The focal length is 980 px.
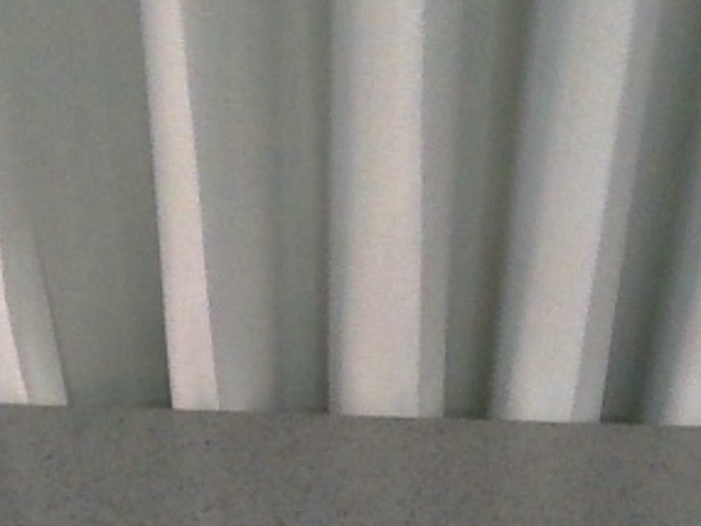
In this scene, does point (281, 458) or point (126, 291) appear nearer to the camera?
point (281, 458)

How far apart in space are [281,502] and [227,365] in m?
0.12

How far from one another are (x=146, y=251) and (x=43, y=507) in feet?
0.60

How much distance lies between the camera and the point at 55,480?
1.881ft

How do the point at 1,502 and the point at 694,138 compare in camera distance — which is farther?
the point at 694,138

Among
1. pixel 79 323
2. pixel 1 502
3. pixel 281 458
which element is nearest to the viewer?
pixel 1 502

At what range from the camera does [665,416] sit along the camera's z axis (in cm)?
66.0

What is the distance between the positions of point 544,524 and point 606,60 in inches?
10.11

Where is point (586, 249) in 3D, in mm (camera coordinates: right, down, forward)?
(139, -7, 593)

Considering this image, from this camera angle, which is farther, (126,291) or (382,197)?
(126,291)

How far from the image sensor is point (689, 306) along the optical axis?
0.63 metres

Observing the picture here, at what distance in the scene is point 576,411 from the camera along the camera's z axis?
650 millimetres

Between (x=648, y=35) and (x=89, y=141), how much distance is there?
0.33m

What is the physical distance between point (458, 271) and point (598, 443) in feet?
0.47

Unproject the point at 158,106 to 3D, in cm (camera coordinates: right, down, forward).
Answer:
(-10.9, -8.7, 56.3)

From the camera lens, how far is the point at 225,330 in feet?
2.07

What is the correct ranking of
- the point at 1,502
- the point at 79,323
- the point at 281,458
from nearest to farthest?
the point at 1,502 < the point at 281,458 < the point at 79,323

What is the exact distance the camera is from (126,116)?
60.6 centimetres

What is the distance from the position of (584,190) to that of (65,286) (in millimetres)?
334

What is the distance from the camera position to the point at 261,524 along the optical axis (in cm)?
53.8

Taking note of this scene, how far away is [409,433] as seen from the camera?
2.075 ft

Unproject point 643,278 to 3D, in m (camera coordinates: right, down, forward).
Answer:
(0.188, 0.012, 0.643)

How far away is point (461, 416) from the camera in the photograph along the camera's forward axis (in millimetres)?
684
